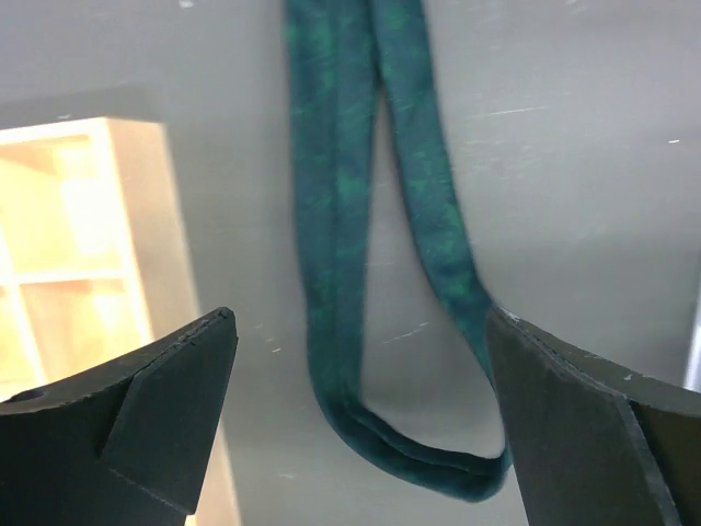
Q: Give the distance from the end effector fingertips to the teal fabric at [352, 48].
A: ~15.7 cm
